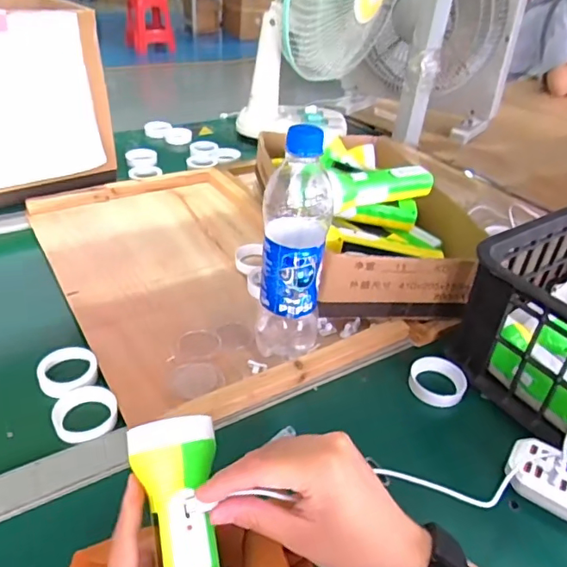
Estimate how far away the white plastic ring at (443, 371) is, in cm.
52.3
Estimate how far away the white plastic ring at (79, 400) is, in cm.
46.8
